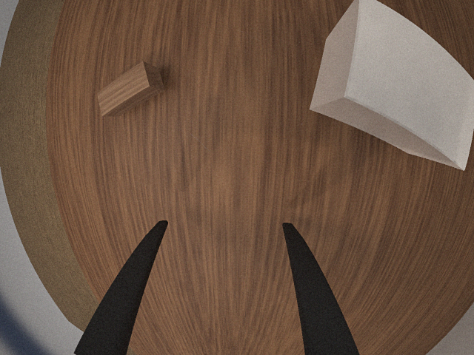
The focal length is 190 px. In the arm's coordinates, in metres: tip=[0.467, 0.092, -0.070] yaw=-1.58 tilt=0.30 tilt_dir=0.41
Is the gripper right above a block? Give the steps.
Block: pixel (130, 89)
Going straight down, the gripper lands at: (228, 214)
Gap right in the picture ≈ -0.058 m
Gap up in the picture ≈ 0.085 m
Picture right, in the arm's axes = (cos(yaw), sin(yaw)) = (cos(-1.58), sin(-1.58)) = (-0.009, -1.000)
Picture up, in the arm's axes = (-sin(yaw), cos(yaw)) = (1.000, -0.009)
Move = gap right × picture right + gap up × picture up = -0.058 × (-0.009, -1.000) + 0.085 × (1.000, -0.009) = (0.086, 0.057) m
Target = tip + move = (0.467, 0.092) + (0.086, 0.057) = (0.553, 0.149) m
Distance to move = √(0.086² + 0.057²) = 0.103 m
Lined up (within 0.02 m)? 0.103 ≥ 0.02, so no
